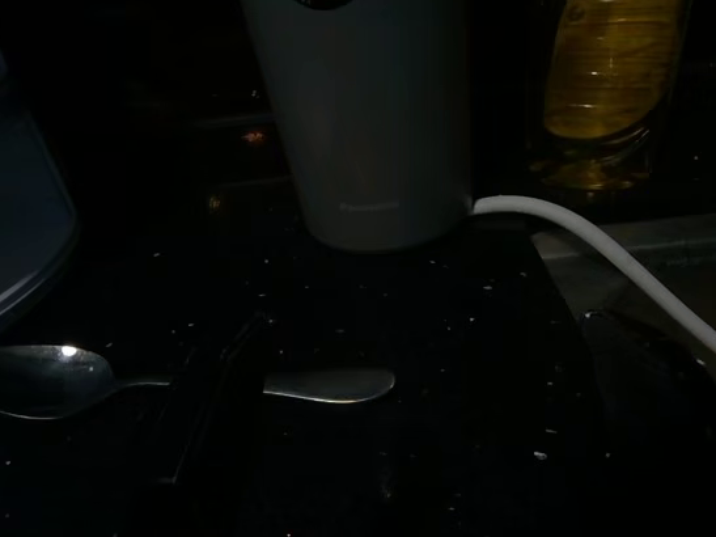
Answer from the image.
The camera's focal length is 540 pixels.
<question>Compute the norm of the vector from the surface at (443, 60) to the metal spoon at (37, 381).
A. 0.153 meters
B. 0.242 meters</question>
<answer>B. 0.242 meters</answer>
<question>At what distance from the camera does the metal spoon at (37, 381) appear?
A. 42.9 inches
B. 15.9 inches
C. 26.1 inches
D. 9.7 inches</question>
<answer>D. 9.7 inches</answer>
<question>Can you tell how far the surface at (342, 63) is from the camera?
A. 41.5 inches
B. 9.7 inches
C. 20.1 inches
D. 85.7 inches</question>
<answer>B. 9.7 inches</answer>
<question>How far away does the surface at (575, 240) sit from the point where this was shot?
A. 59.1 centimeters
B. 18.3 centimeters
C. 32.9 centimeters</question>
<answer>C. 32.9 centimeters</answer>
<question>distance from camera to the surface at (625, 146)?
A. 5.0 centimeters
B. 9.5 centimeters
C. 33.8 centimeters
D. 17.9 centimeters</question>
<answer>C. 33.8 centimeters</answer>
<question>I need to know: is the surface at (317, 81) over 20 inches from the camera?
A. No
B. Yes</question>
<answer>A. No</answer>
